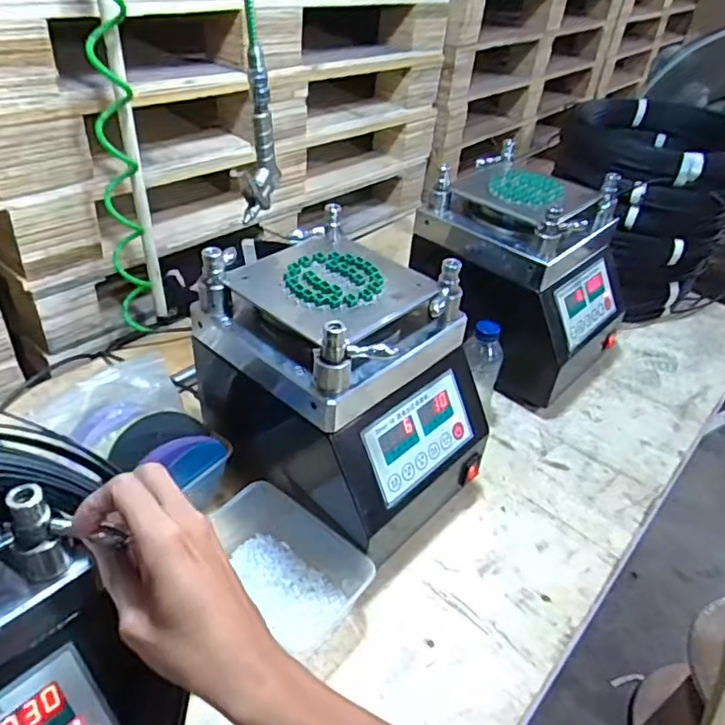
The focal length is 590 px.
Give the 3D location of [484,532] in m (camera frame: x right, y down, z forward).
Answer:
(0.150, 0.209, 0.725)

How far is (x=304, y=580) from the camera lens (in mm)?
634

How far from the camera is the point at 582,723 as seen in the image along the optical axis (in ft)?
4.314

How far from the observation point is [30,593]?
371 millimetres

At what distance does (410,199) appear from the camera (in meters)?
1.500

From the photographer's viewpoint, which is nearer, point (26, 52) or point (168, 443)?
point (168, 443)

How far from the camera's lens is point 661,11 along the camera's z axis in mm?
2089

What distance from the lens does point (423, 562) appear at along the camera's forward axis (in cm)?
67.8

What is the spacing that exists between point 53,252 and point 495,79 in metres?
1.385

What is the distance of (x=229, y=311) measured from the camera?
632 millimetres

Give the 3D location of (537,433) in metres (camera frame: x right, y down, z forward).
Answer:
(0.256, 0.104, 0.866)

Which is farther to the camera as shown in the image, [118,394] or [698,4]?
[698,4]

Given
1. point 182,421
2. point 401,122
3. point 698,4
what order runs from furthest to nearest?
point 698,4 → point 401,122 → point 182,421

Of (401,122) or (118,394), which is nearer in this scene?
(118,394)

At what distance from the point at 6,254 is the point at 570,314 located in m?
0.831

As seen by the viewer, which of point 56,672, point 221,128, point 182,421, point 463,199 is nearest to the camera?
point 56,672

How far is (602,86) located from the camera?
2.048 meters

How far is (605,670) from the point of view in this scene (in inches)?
55.22

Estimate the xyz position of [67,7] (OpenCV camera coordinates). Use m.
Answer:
(-0.383, -0.461, 0.767)

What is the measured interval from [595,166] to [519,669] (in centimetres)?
72.9

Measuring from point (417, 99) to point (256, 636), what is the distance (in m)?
1.326

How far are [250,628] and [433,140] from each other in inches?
54.99

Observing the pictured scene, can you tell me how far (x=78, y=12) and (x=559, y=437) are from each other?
87.5 centimetres
